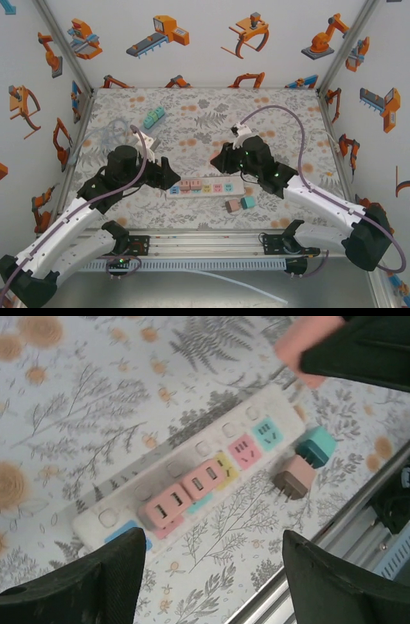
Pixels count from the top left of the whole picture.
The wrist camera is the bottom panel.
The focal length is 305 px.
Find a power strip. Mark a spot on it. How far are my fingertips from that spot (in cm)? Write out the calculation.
Where the fingertips would meet: pixel (212, 535), depth ≈ 14.9 cm
Power strip: pixel (244, 451), depth ≈ 35.7 cm
Forward = object depth - fingertip depth = 35.7 - 14.9 = 20.8 cm
Right of the fingertips ≈ 3.9 cm
Down from the fingertips ≈ -7.1 cm
Distance = √(forward² + right² + down²) = √(20.8² + 3.9² + (-7.1)²) = 22.3 cm
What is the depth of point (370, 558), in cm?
44.9
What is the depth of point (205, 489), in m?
0.281
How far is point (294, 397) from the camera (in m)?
0.440
